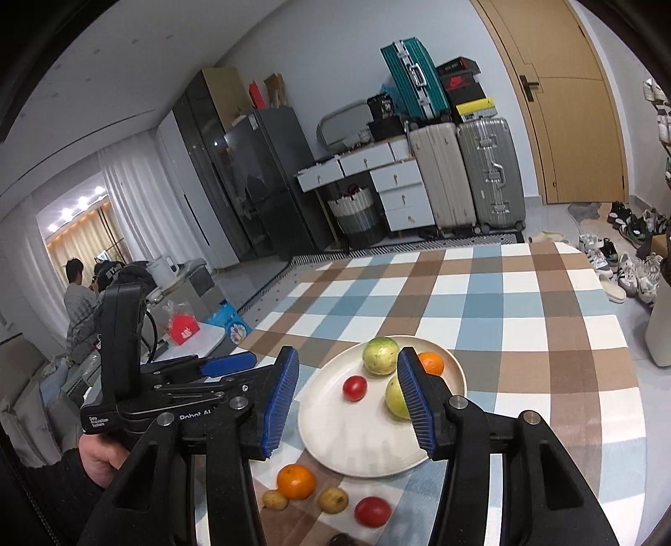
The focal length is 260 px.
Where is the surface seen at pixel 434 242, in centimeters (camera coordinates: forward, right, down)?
(170.9, 60.5, -33.4)

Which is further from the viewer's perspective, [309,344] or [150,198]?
[150,198]

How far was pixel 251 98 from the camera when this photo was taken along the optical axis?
2034mm

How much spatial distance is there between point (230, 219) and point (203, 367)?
9.566 feet

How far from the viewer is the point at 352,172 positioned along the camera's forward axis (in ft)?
5.704

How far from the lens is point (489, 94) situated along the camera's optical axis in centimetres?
131.1

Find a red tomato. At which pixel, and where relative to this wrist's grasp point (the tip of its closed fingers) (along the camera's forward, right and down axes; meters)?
(373,511), offset (0.029, 0.020, 0.150)

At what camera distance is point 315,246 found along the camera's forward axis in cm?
227.3

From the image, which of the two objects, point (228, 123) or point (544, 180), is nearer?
point (544, 180)

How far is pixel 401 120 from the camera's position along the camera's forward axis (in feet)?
4.815

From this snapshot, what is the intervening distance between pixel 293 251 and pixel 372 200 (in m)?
0.929

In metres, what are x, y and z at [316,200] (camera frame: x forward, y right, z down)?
(2.226, -0.286, -0.822)

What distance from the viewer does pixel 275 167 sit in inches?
76.36

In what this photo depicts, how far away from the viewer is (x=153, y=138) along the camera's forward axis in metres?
2.359

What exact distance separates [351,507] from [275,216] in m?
2.362

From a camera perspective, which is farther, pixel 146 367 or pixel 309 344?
pixel 309 344

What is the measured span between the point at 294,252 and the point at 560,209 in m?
2.424

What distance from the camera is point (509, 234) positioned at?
143.0 cm
